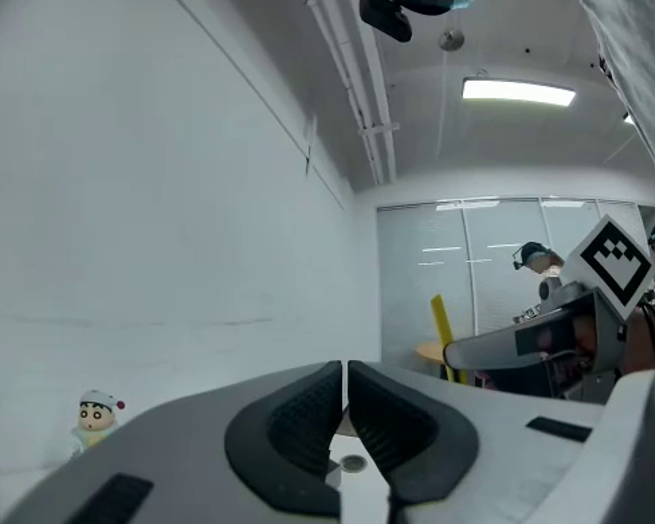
Question: Measure how much further back the point at [275, 120] is relative to the point at [438, 313]. A rough figure will do.
Answer: About 33 in further away.

Question: What's the camera's distance to the point at [255, 216]? A rough figure will do.
Answer: Roughly 34 in from the viewpoint.

Question: Distance of the point at [364, 184] from the lens? A rough figure will do.
Answer: Estimated at 103 in.

Question: depth check: the point at [356, 175] vs the point at [244, 214], which is farther
Answer: The point at [356, 175] is deeper.

Question: camera to the point at [165, 163] distance pls
A rough figure will do.
Answer: I'd estimate 19 in.

Question: Estimate, in the real 3D scene, the distance from the point at [244, 214] to the point at [438, 313]. A rough figure will do.
Answer: approx 32 in

Question: How long would a straight line from the point at [165, 163] to the point at [275, 120] be? A rough figure will do.
Answer: About 30 in, straight-line.

Question: Distance from the point at [255, 216] to the point at [356, 175]? A rough figure will do.
Answer: 87 in

